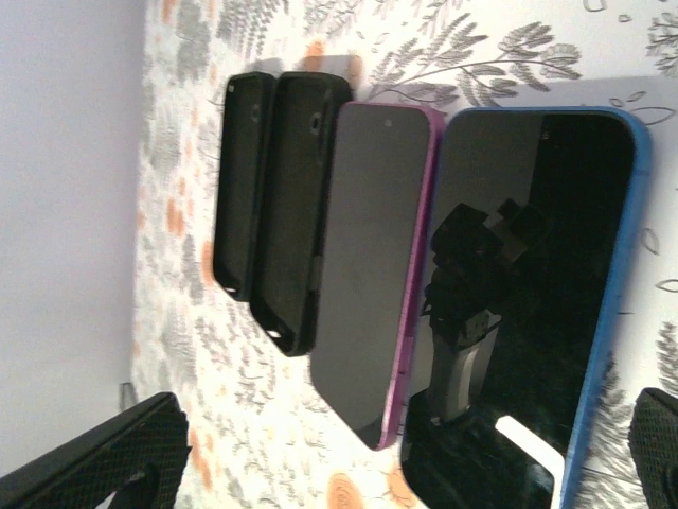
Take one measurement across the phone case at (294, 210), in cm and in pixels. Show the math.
Actual size ≈ 15.4 cm
Edge pixels: (274, 343), (315, 73)
Size in the image = √((315 - 274)² + (343 - 73)²) = 273 px
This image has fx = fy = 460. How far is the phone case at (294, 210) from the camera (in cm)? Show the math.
Distance from the camera = focal length · actual size / size in the image = 460 · 15.4 / 273 = 25.9 cm
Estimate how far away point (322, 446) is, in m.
0.250
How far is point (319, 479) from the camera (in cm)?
25.4
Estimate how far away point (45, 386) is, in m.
0.719
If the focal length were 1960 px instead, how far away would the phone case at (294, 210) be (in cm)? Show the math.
Distance from the camera = focal length · actual size / size in the image = 1960 · 15.4 / 273 = 110.6 cm
